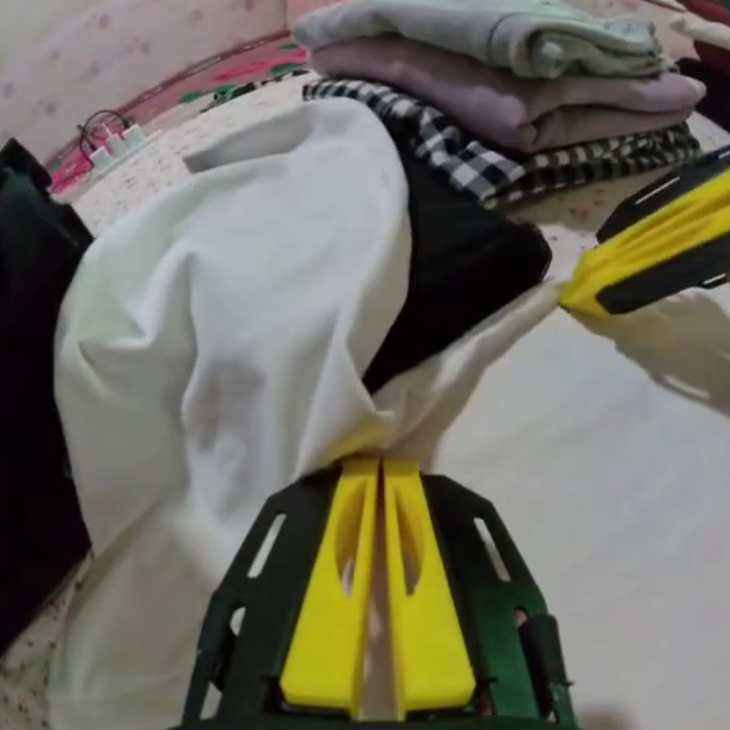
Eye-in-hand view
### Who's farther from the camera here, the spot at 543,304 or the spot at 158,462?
the spot at 543,304

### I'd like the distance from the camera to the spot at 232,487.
about 17.9 cm

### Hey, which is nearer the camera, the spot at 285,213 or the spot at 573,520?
the spot at 573,520

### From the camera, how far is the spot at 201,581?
about 16.0 cm

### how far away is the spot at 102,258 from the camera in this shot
about 15.8 cm

